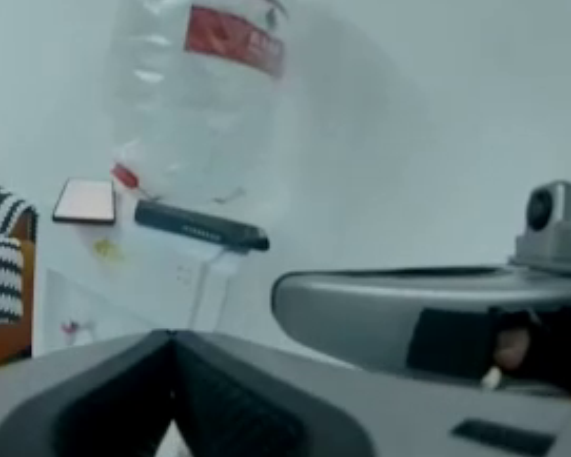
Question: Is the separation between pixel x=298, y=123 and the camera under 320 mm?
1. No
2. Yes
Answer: 1

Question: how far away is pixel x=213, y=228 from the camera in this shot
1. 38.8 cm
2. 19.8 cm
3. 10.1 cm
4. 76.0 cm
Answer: 1

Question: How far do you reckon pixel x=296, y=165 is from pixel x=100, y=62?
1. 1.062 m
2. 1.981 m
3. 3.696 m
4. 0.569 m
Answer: 4

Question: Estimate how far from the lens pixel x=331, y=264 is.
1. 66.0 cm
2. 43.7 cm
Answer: 1

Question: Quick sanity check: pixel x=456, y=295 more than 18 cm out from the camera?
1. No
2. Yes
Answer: 1

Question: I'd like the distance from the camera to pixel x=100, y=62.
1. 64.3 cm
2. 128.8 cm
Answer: 1

